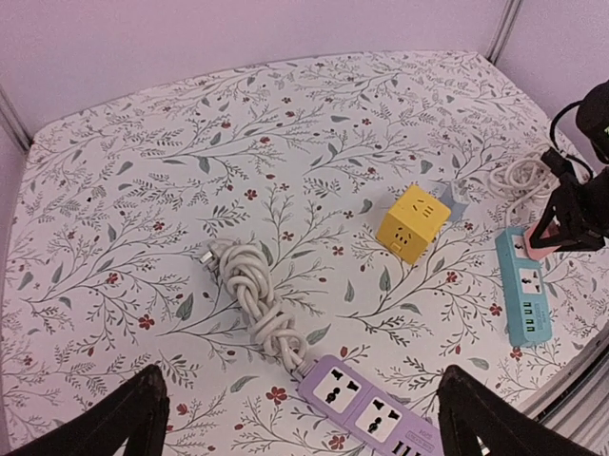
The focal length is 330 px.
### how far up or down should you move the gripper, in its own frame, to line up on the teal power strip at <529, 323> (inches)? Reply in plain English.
The up/down offset of the teal power strip at <529, 323> from the tool axis, in the gripper frame, is 6.0 inches down.

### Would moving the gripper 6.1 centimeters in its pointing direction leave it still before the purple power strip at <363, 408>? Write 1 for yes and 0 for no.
1

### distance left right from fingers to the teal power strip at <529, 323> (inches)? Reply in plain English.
The sideways correction needed to align the end effector with the teal power strip at <529, 323> is 10.7 inches right.

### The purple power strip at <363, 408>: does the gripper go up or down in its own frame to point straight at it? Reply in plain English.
In the gripper's frame, the vertical direction toward the purple power strip at <363, 408> is down.

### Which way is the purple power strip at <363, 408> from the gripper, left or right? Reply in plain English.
In this image, the purple power strip at <363, 408> sits on the gripper's right.

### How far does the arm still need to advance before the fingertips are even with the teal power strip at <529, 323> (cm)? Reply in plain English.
Measured along the approach axis, the fingertips are short of the teal power strip at <529, 323> by 17.0 centimeters.

